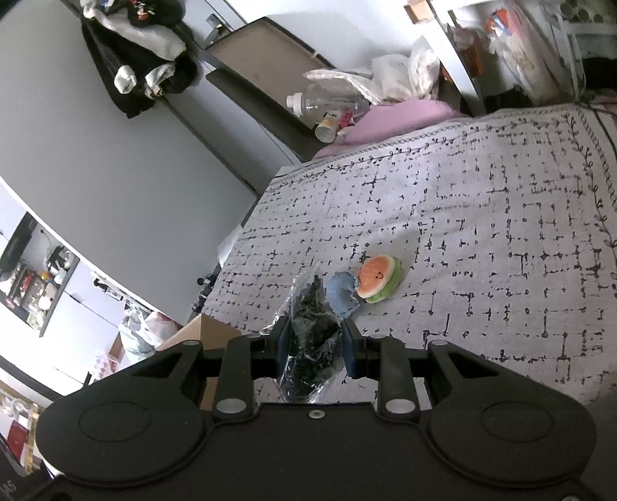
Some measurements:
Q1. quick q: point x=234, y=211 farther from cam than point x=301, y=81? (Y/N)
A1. Y.

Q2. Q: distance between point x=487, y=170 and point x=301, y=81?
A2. 70.0 centimeters.

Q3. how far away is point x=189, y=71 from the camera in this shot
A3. 100.6 centimeters.

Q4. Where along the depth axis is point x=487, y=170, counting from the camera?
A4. 32.4 centimeters.

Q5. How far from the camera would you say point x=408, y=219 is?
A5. 36.9 centimeters.

